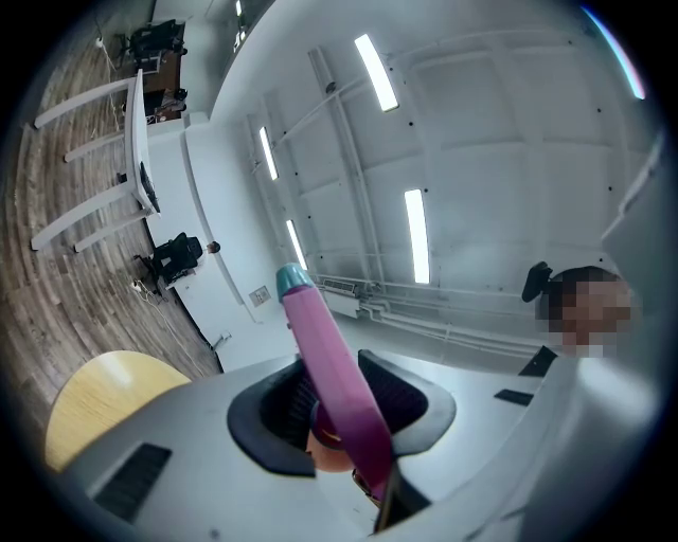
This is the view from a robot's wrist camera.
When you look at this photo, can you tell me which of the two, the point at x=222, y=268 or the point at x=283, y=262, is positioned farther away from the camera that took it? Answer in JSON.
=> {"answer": "point at x=283, y=262"}
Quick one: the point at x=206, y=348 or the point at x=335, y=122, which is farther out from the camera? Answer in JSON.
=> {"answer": "point at x=206, y=348"}
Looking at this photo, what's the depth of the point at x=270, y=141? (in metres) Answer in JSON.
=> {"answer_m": 3.49}
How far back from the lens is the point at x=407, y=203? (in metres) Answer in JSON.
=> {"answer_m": 1.86}
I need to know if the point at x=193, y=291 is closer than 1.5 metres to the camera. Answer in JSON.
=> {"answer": false}
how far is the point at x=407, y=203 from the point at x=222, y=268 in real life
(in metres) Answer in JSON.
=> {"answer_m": 4.66}
